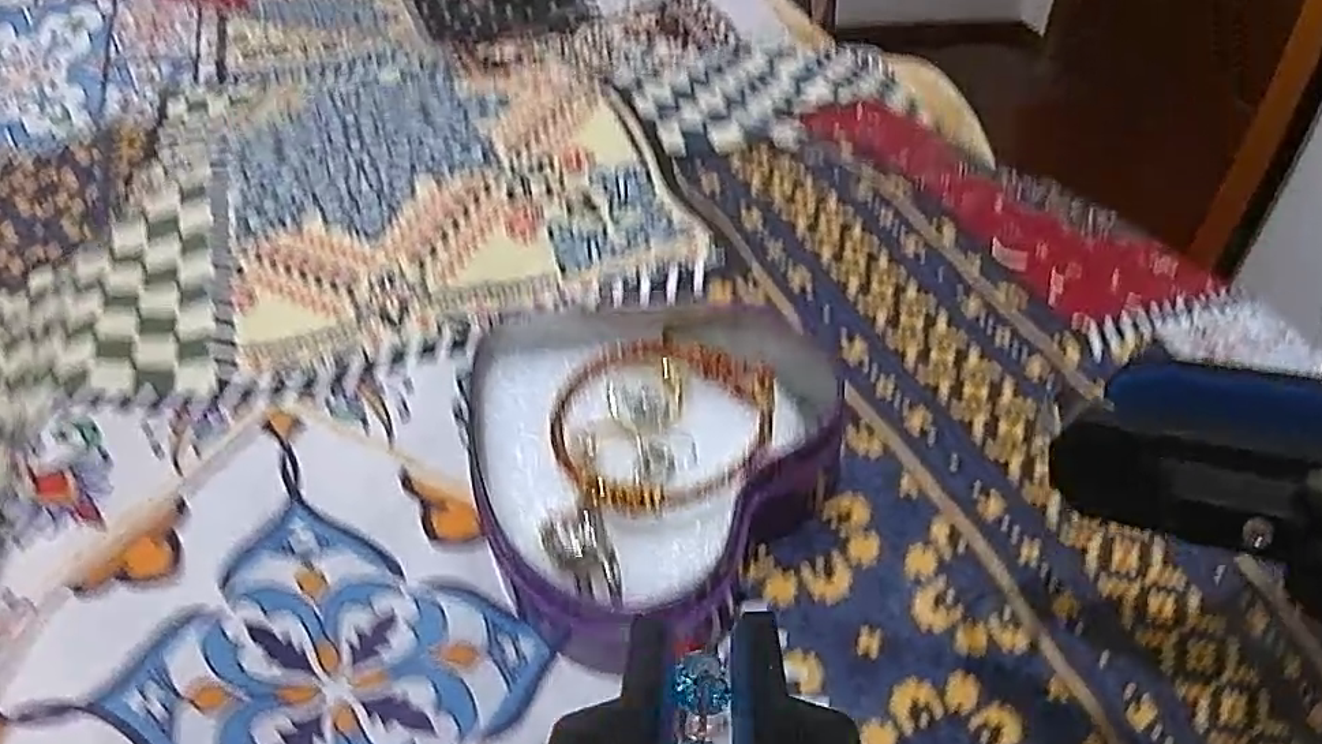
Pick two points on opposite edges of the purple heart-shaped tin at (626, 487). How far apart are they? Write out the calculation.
Physical span ≈ 8.9 cm
Edges: (474, 494), (824, 479)
Apparent span = √((824 - 474)² + (494 - 479)²) = 350 px
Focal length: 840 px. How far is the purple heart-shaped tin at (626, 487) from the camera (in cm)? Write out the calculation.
Distance = focal length · physical span / apparent span = 840 · 8.9 / 350 = 21.4 cm
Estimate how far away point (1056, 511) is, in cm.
22.4
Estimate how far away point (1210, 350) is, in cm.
28.3
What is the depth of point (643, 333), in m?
0.242
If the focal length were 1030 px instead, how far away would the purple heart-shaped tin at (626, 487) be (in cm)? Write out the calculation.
Distance = focal length · physical span / apparent span = 1030 · 8.9 / 350 = 26.2 cm
